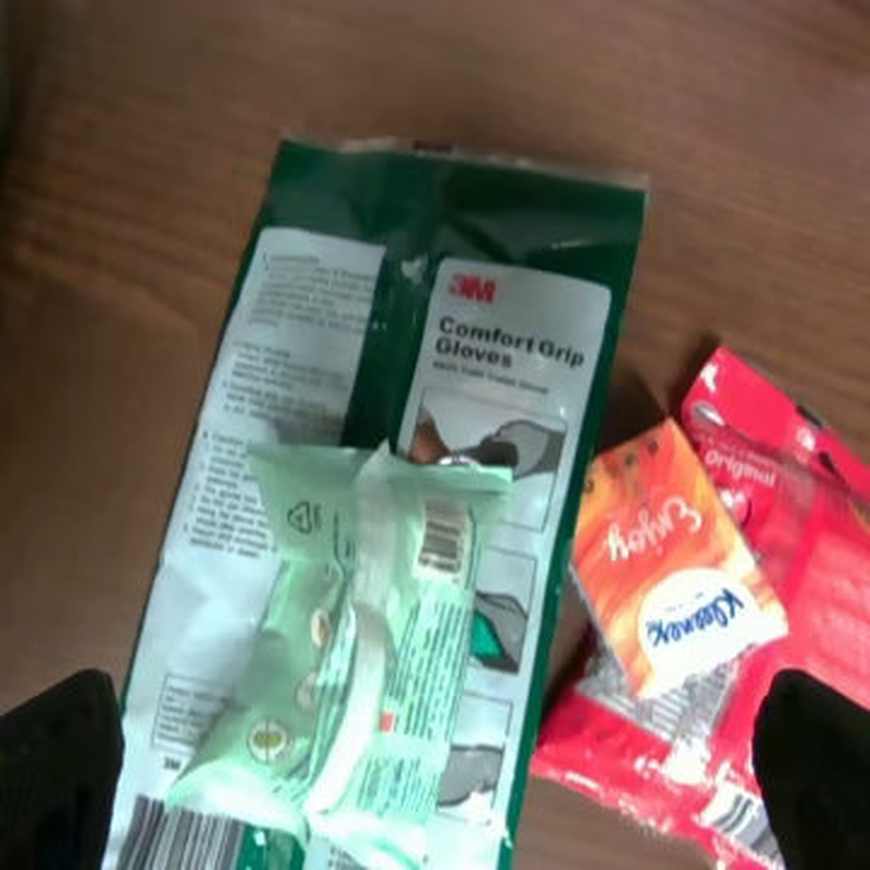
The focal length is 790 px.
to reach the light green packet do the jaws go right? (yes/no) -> No
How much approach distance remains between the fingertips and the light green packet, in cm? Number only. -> 8.4
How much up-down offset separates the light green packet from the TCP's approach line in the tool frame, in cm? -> down 10.3
